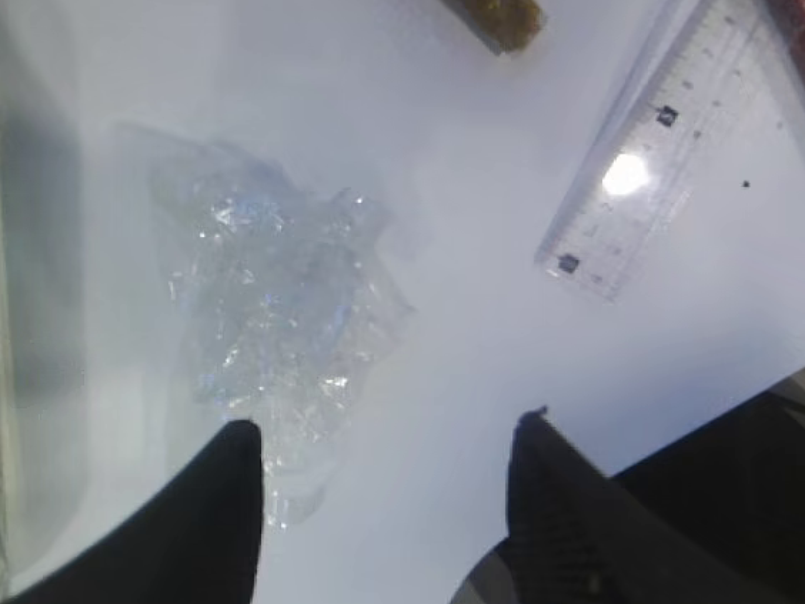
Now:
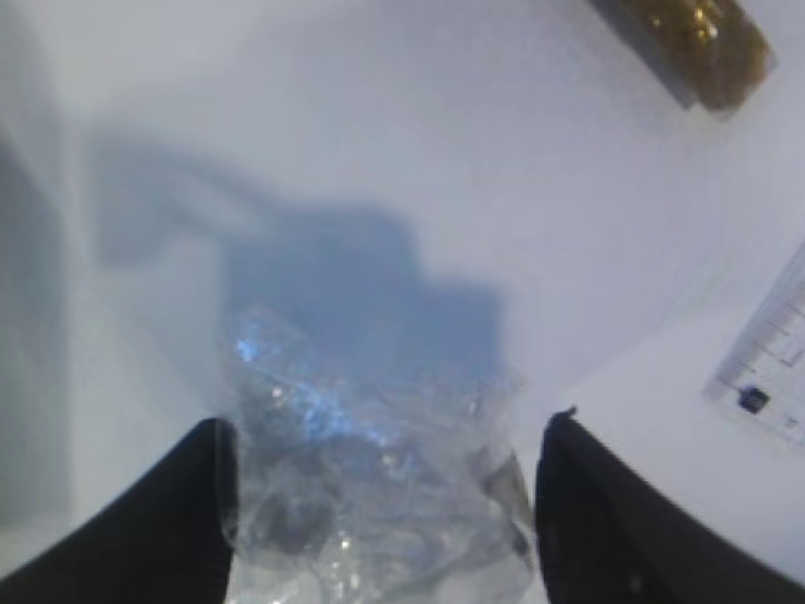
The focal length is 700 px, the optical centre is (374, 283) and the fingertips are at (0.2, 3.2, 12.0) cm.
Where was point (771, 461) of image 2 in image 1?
[588, 311]
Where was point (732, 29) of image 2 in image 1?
out of view
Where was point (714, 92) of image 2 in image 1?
[504, 37]
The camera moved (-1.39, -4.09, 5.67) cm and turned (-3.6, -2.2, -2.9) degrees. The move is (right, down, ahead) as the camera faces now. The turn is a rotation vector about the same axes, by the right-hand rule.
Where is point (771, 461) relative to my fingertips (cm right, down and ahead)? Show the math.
Same point in image 1: (588, 311)
Lens distortion: small
Without the rotation = (588, 311) rotated by (3.6, 2.2, 2.9) degrees = (617, 279)
Disparity in y = 279 − 461 = -182 px
Pixels from centre = 279 − 283 = -4 px
Depth = (focal length × move down − pixels from centre × move ahead) / disparity = (700 × (-4.09) − (-4) × 5.67) / (-182) = (-2863 − (-22.68)) / (-182) = -2840.32 / (-182) = 15.6 cm
Right of the camera ≈ 8.7 cm
Down from the camera ≈ 3.9 cm
Offset = (right, down, depth) − fingertips = (8.7, 3.9, 15.6) − (0.2, 3.2, 12.0) = (8.5, 0.7, 3.6) cm
If I closed now, would that point be between the fingertips? no
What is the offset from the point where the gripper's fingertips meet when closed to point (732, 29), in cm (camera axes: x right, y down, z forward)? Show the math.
Same point in image 1: out of view, so can't triangulate
Depth by eye ≈ 11.7 cm
Right of the camera = (x − centre x) × depth / focal length = (732 − 374) × 11.7 / 700 = 6.0 cm
Down from the camera = (y − centre y) × depth / focal length = (29 − 283) × 11.7 / 700 = -4.2 cm
Offset = (right, down, depth) − fingertips = (6.0, -4.2, 11.7) − (0.2, 3.2, 12.0) = (5.8, -7.4, -0.3) cm
If I closed now, would that point be between the fingertips? no
